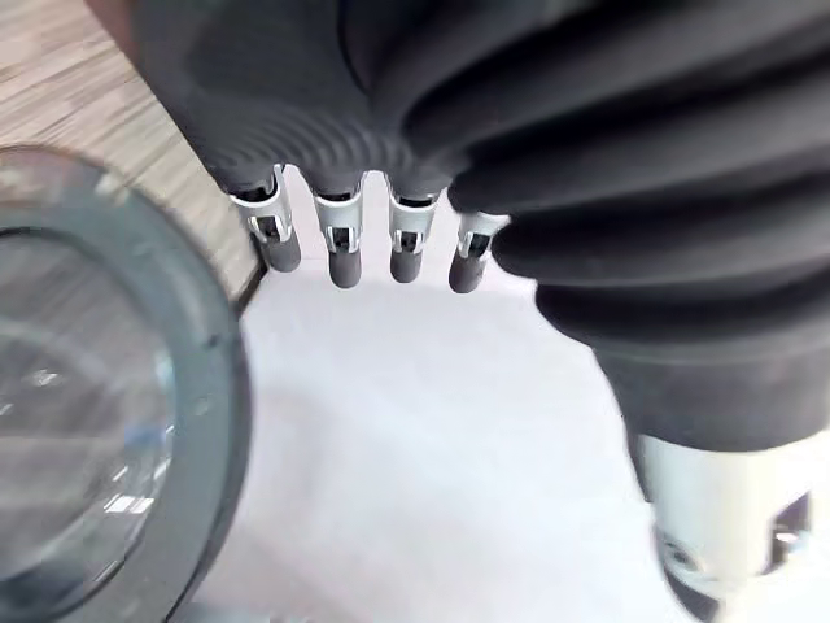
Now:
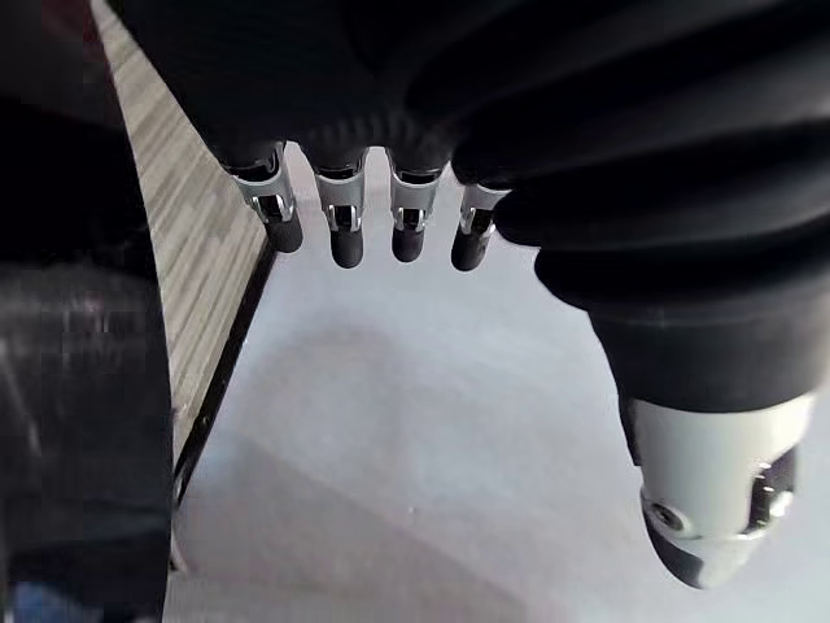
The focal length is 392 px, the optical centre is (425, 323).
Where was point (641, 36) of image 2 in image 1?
on the gripper
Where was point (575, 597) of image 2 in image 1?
[440, 568]
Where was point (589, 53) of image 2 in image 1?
on the gripper
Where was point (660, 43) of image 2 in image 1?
on the gripper
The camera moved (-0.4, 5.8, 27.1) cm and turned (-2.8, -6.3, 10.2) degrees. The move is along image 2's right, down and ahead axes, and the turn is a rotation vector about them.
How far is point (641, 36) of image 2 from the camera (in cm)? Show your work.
In image 1: it moves with the camera, so can't triangulate
Depth by eye ≈ 5.1 cm
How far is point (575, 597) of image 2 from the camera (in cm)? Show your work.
In image 1: (440, 568)
Lens distortion: small
Corrected for the turn = (440, 568) rotated by (2.8, 6.3, -10.2) degrees = (523, 536)
Shift in y = 536 - 597 = -61 px
Pixels from centre = 536 - 323 = 213 px
Depth = (focal length × move down - pixels from centre × move ahead) / shift = (392 × 5.8 - 213 × 27.1) / (-61) = (2273.6 - 5772.3) / (-61) = -3498.7 / (-61) = 57.4 cm
